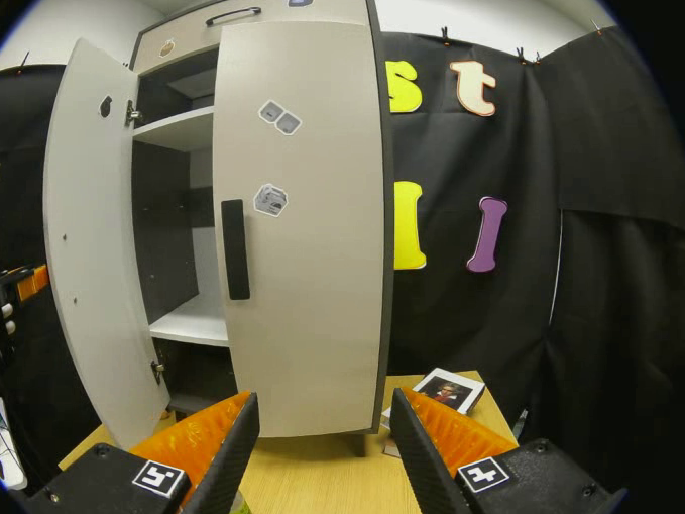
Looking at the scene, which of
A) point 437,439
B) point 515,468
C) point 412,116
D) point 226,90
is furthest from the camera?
point 412,116

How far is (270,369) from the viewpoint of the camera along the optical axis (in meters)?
0.451

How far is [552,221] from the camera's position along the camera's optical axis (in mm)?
916

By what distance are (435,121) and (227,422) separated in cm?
103.8

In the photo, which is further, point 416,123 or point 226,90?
point 416,123

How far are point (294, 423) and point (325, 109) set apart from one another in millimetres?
593

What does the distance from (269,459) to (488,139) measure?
124.7 cm

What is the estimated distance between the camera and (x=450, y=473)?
0.068 meters

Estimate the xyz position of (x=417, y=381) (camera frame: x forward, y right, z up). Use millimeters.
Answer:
(849, 239, -424)

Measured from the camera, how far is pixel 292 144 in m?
0.395

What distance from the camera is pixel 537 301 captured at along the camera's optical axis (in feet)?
3.173

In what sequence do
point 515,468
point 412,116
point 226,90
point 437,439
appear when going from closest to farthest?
point 515,468 → point 437,439 → point 226,90 → point 412,116

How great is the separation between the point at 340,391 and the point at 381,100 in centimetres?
53.1

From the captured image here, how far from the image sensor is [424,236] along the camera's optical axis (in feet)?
3.118

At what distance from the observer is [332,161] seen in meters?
0.403

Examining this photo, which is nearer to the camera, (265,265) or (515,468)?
(515,468)

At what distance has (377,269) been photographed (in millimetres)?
438

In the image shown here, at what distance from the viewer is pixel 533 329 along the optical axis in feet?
3.221

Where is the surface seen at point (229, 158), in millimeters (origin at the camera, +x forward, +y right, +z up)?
(388, -154, 163)

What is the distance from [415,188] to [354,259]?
1.925 feet

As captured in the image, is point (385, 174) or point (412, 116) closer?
point (385, 174)

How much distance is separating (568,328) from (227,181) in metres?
1.178

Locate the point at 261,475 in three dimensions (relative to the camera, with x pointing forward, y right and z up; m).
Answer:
(0.459, -0.159, -0.511)
